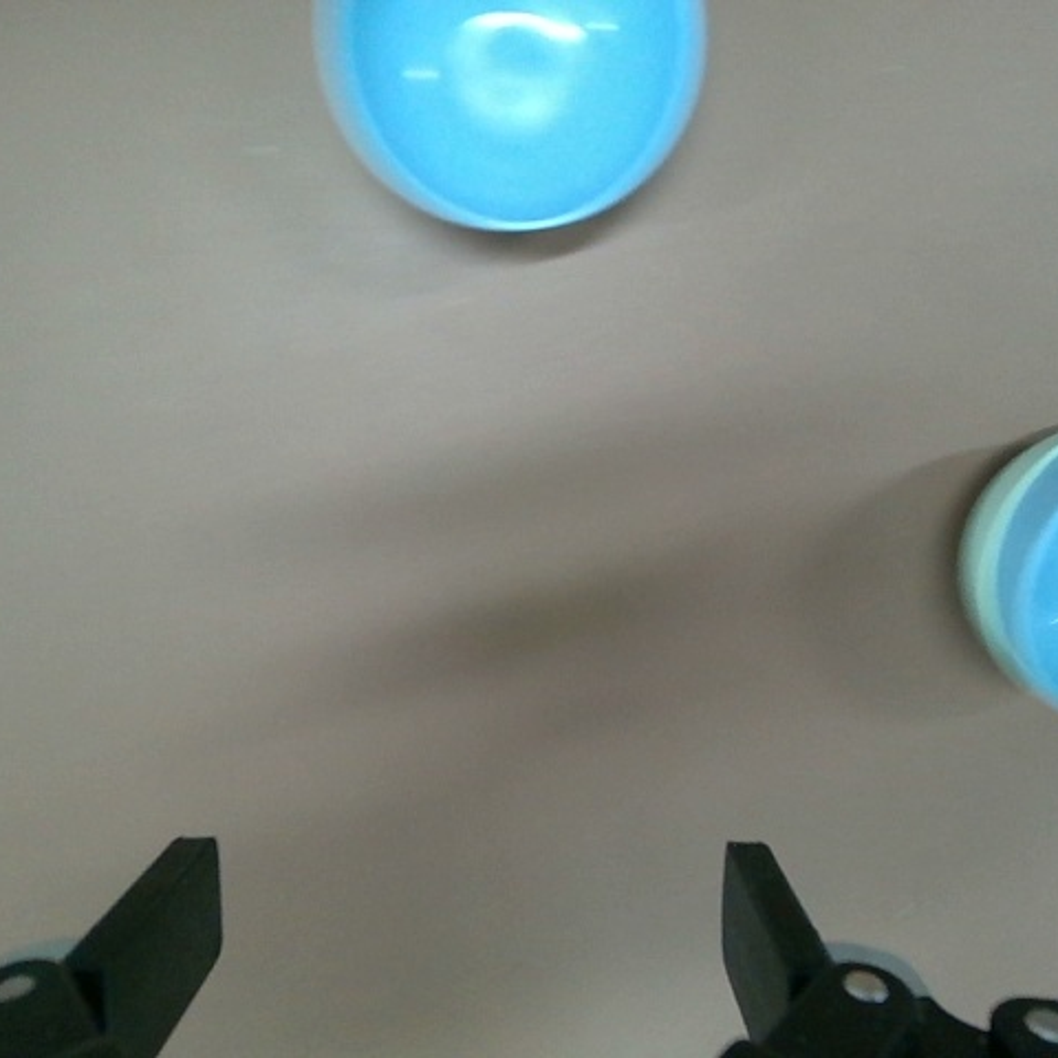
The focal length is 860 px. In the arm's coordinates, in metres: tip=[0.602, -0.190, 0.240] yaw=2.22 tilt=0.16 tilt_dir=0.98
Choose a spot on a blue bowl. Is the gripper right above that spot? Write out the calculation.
Blue bowl: at (519, 115)
Spot straight below the gripper: (478, 545)
Offset right in the picture ≈ 0.023 m
Offset up in the picture ≈ 0.187 m
Picture right, in the arm's axes = (cos(yaw), sin(yaw)) = (cos(2.22), sin(2.22)) = (-0.605, 0.797)
Picture up, in the arm's axes = (-sin(yaw), cos(yaw)) = (-0.797, -0.605)
Move = offset right · picture right + offset up · picture up = 0.023 · (-0.605, 0.797) + 0.187 · (-0.797, -0.605) = (-0.163, -0.095) m
Target = tip + move = (0.602, -0.190) + (-0.163, -0.095) = (0.439, -0.285) m
Distance to move = √((-0.163)² + (-0.095)²) = 0.189 m
Lined up (within 0.02 m)? 0.189 ≥ 0.02, so no
